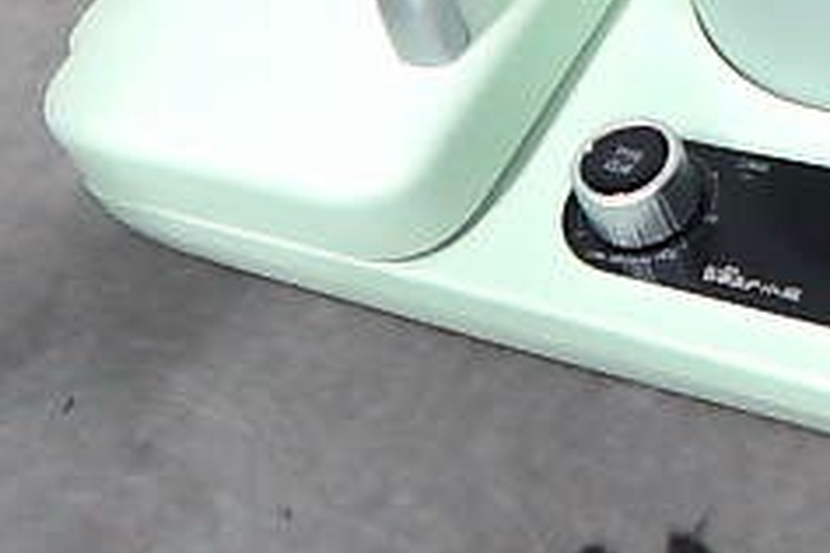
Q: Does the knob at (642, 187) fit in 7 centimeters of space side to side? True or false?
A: true
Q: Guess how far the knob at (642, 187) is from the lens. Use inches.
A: 17.2 inches
